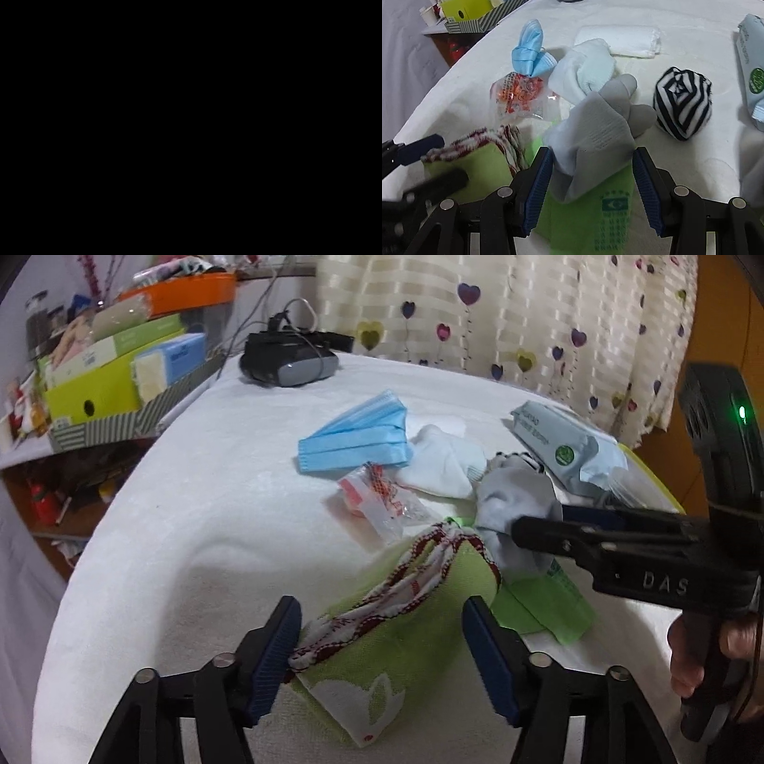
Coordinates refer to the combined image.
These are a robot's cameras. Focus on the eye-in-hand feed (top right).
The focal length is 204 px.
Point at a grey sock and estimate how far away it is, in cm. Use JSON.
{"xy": [595, 137], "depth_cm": 11.2}
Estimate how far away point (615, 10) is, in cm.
31.4
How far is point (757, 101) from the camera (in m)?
0.13
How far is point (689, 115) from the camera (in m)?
0.14
